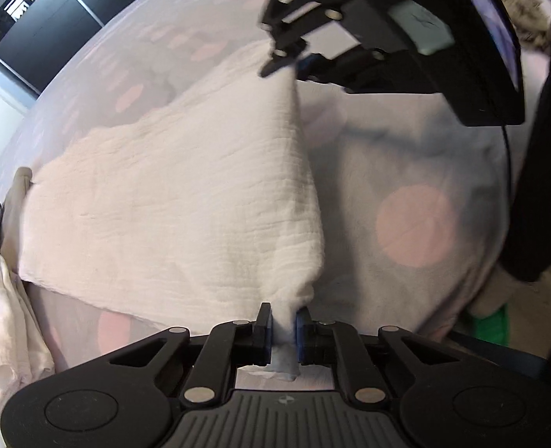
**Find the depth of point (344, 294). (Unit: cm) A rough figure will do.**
22 cm

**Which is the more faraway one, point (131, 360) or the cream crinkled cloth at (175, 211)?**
The cream crinkled cloth at (175, 211)

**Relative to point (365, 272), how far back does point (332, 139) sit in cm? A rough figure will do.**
5 cm

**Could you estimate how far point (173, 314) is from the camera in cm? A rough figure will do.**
24 cm

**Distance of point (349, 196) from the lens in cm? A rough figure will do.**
24 cm

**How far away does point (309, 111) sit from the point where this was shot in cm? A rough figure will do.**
29 cm

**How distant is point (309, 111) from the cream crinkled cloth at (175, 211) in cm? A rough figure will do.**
17 cm

